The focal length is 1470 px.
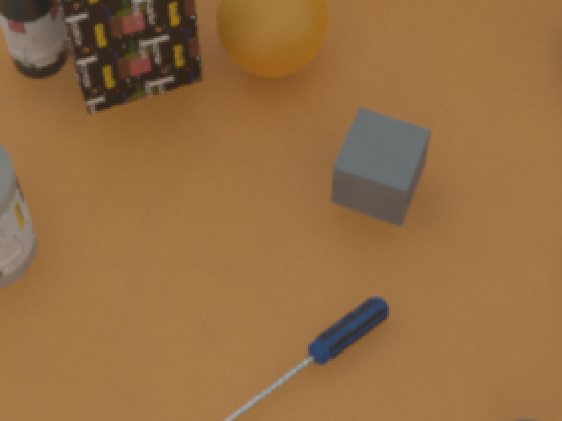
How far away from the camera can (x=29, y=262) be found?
99.6cm

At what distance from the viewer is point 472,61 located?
3.525 feet

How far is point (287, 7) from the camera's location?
1010 millimetres

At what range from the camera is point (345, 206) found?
3.343 feet

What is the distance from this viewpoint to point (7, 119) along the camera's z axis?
1.054 m

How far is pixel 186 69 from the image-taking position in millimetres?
1047
